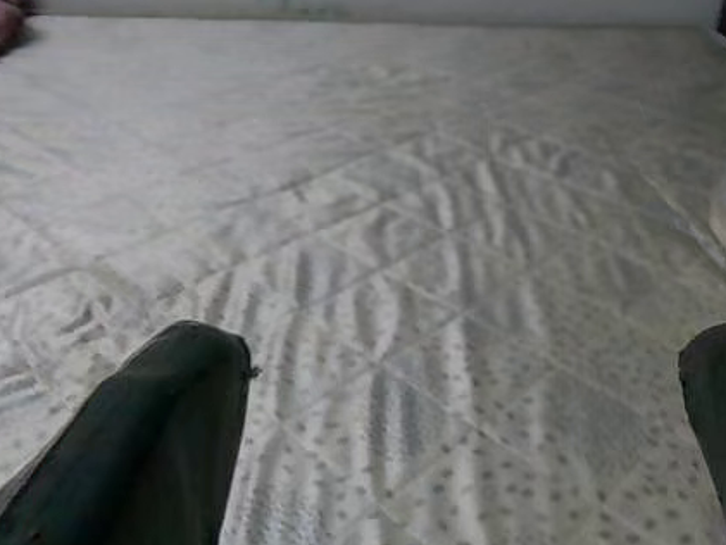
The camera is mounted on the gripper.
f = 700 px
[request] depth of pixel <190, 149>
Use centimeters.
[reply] 88.7 centimeters
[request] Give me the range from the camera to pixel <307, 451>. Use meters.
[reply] 0.489 meters
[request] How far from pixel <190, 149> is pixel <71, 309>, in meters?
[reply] 0.318 meters
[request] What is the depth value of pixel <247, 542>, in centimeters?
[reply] 43.1 centimeters
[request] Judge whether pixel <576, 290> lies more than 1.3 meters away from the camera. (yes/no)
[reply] No
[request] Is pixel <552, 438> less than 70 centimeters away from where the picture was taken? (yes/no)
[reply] Yes
